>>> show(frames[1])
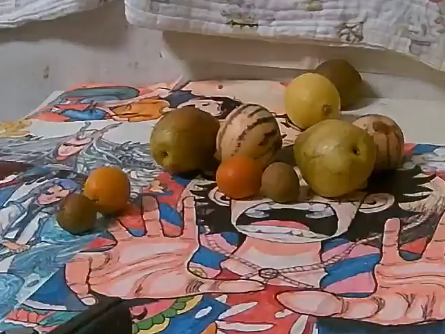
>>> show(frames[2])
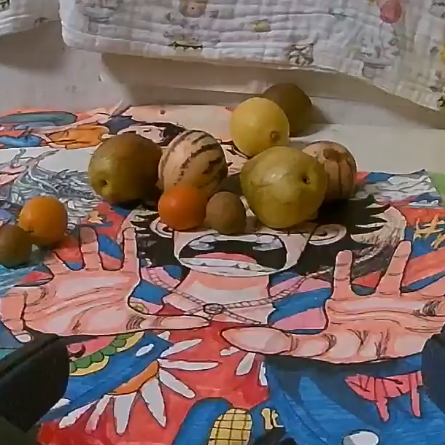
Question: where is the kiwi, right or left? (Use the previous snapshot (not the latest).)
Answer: Left

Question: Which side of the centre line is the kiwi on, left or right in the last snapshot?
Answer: Left

